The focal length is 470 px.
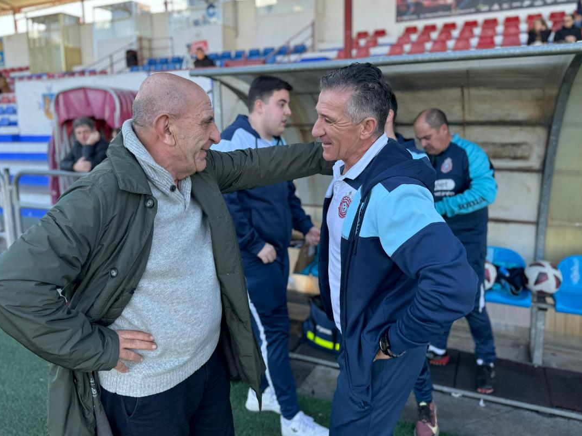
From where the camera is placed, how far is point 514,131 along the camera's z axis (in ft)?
12.7

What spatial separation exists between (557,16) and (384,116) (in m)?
11.7

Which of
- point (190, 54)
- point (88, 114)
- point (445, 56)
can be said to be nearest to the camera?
point (445, 56)

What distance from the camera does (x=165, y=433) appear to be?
154 centimetres

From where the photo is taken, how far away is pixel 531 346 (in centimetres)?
368

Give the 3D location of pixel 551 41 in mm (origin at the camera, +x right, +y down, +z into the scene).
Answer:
(5082, -3442, 9219)

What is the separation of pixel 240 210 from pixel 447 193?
1427 millimetres

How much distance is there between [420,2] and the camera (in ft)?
42.0

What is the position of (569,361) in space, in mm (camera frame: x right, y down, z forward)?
(2114, 1093, 3598)

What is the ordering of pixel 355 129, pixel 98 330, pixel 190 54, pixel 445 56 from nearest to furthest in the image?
pixel 98 330
pixel 355 129
pixel 445 56
pixel 190 54

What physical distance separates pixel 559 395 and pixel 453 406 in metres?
0.74

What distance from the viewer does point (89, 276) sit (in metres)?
1.38

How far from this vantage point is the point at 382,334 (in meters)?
1.57

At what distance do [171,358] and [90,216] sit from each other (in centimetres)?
55

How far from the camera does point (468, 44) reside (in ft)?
37.2

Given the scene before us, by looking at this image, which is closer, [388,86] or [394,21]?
[388,86]

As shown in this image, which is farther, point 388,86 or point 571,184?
point 571,184

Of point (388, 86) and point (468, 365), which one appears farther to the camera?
point (468, 365)

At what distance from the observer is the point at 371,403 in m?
1.64

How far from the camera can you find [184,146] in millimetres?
1489

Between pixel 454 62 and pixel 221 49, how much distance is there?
13860 millimetres

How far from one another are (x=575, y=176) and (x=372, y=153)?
2847mm

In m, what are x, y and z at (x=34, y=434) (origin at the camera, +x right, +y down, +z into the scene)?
(-1.46, 1.24, 2.64)
